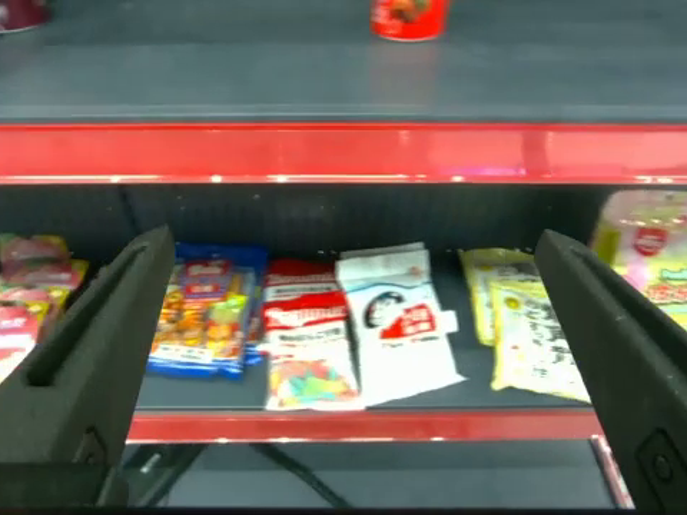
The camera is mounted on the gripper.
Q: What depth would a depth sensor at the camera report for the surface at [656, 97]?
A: 13.8 inches
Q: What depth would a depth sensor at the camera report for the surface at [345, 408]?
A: 24.5 inches
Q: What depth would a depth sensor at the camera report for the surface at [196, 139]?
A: 12.5 inches
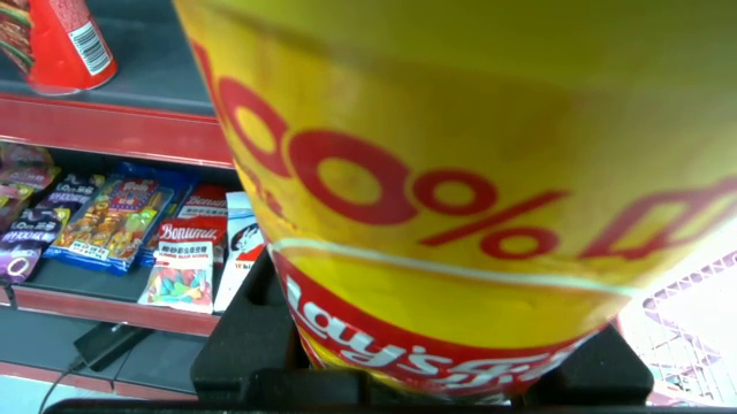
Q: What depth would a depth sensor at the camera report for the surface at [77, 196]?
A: 30.3 inches
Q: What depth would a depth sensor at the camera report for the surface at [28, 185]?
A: 30.9 inches
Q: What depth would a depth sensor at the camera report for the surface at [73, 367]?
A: 36.9 inches
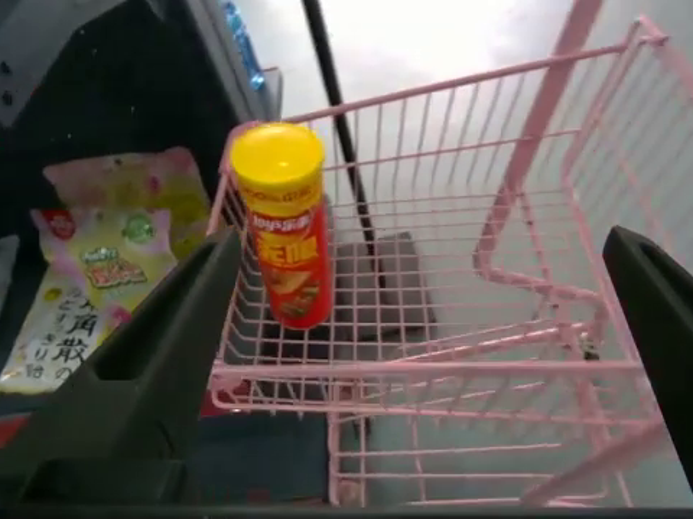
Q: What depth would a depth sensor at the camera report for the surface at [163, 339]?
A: 3.4 inches
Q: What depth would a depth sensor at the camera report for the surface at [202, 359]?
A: 3.9 inches
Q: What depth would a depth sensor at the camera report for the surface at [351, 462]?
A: 36.3 inches
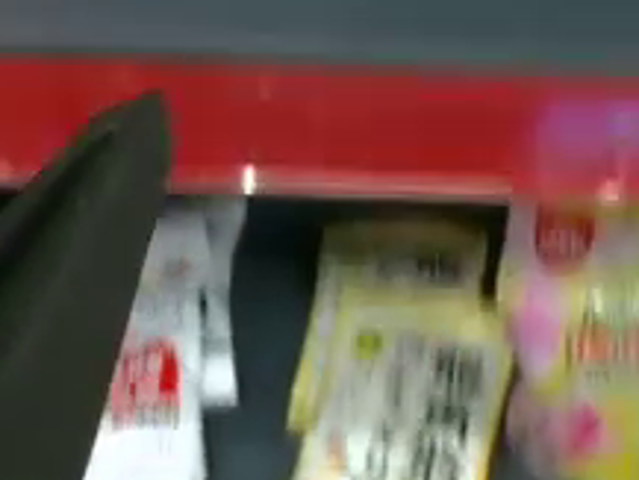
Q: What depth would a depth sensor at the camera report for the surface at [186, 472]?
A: 26.5 inches
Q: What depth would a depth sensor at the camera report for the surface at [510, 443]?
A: 26.8 inches
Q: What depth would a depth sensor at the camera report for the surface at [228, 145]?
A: 12.7 inches
